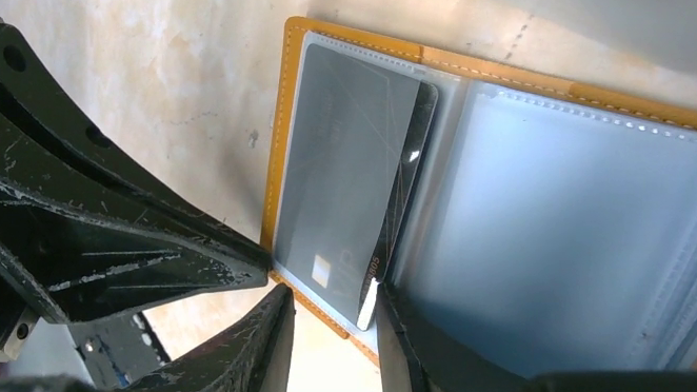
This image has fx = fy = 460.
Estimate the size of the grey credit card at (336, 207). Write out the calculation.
Physical span ≈ 8.2 cm
Endpoints: (315, 291), (373, 64)
Span in the image = √((373 - 315)² + (291 - 64)²) = 234 px
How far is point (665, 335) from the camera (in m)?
0.092
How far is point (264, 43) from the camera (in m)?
0.186
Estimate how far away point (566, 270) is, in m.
0.105
